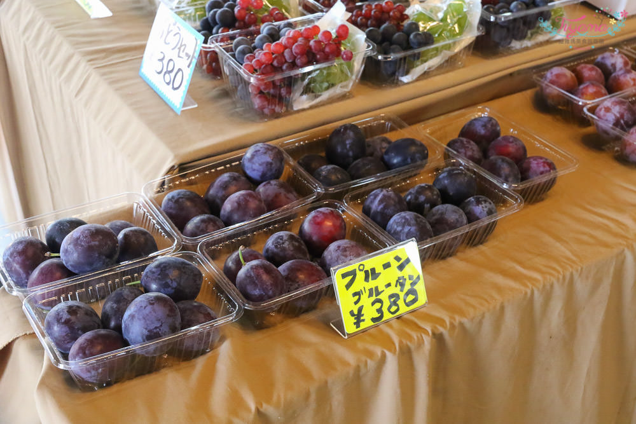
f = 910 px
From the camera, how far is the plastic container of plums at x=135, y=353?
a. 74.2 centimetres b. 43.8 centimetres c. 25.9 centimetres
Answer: a.
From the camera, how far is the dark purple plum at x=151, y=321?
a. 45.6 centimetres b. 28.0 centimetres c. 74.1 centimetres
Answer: c.
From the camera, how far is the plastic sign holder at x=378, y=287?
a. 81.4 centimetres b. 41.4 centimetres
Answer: a.
